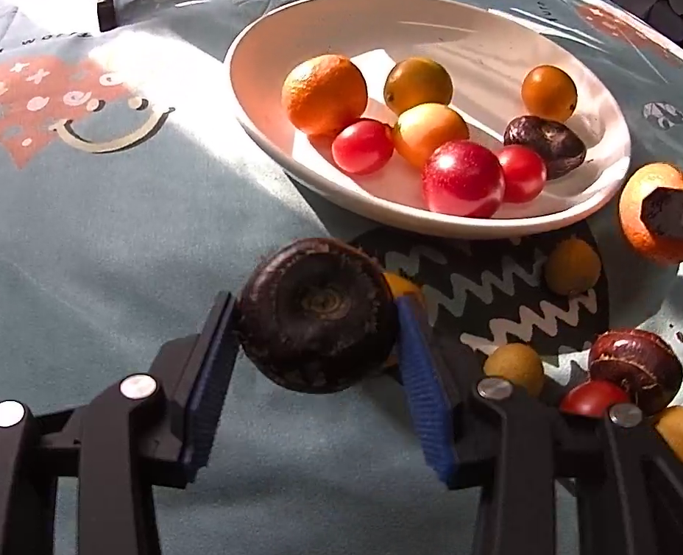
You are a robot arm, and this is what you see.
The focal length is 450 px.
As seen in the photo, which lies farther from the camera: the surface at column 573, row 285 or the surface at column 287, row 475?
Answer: the surface at column 573, row 285
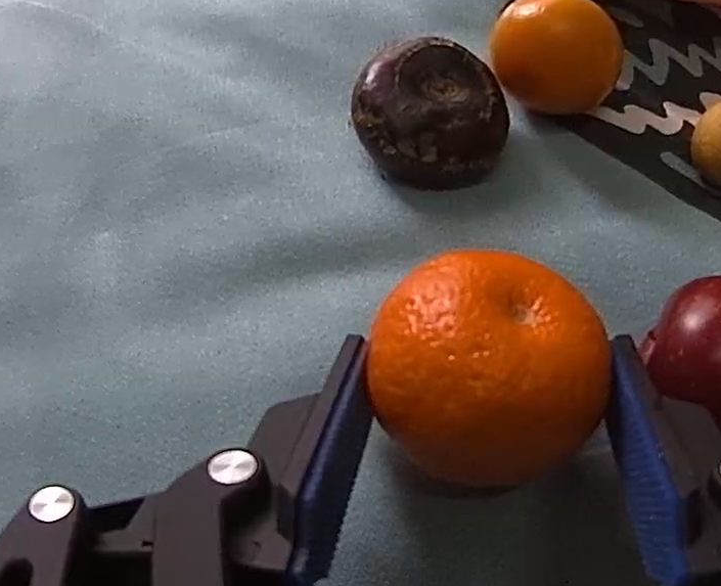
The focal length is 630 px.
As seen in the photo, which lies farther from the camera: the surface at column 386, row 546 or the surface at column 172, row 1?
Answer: the surface at column 172, row 1
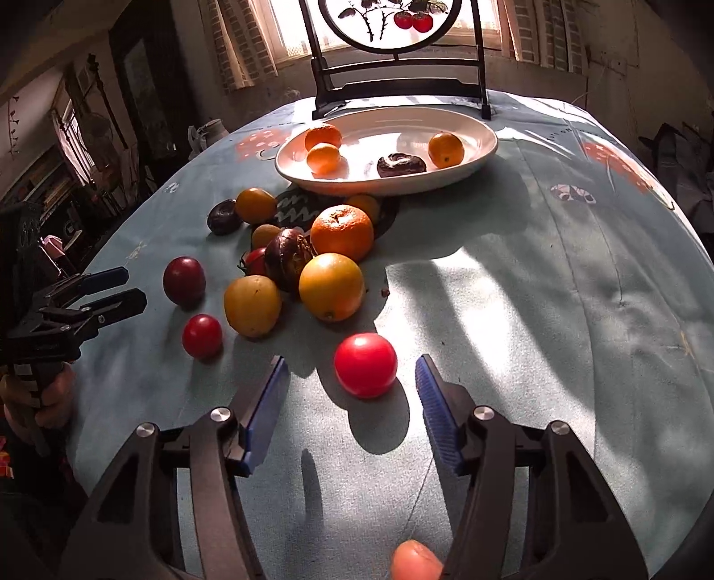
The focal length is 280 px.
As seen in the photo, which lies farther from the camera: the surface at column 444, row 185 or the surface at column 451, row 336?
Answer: the surface at column 444, row 185
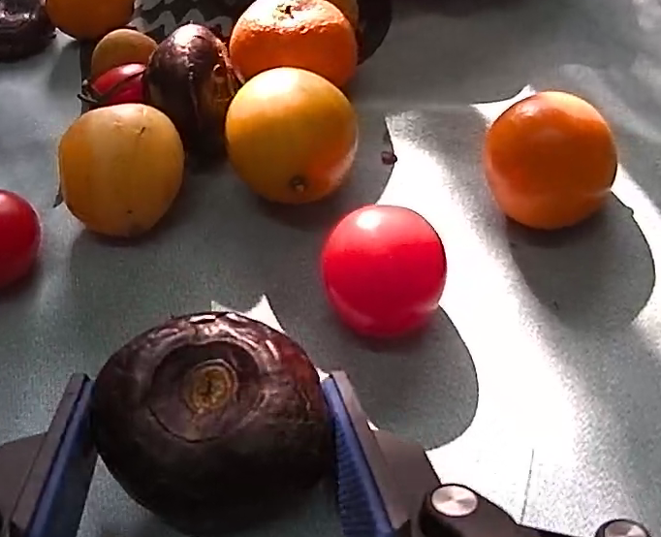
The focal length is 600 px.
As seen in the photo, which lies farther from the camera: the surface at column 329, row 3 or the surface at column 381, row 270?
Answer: the surface at column 329, row 3
